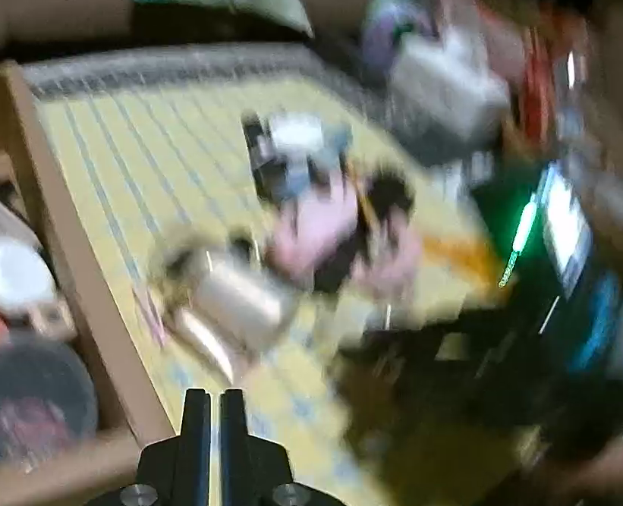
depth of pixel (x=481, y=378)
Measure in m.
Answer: 0.183 meters.
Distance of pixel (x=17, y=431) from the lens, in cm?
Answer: 15.7 centimeters.
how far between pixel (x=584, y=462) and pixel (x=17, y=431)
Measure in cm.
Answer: 26.7 centimeters.
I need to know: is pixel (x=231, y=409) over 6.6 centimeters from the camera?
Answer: Yes.
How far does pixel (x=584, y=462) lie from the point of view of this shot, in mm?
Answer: 190 millimeters.
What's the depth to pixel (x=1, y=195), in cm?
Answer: 32.0 centimeters.
